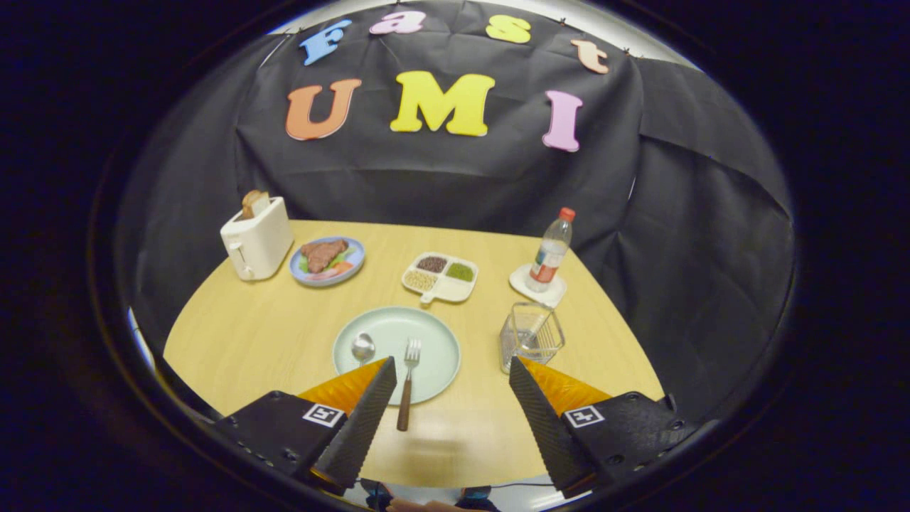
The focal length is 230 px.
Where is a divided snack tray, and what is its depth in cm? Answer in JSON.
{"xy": [441, 277], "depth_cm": 52.2}
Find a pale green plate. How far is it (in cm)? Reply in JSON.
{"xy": [437, 341], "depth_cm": 36.8}
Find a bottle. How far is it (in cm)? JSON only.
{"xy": [552, 250], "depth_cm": 46.0}
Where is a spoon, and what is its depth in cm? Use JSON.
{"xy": [363, 348], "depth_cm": 32.1}
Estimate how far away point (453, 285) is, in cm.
50.8
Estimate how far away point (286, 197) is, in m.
0.694
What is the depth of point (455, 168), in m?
0.749
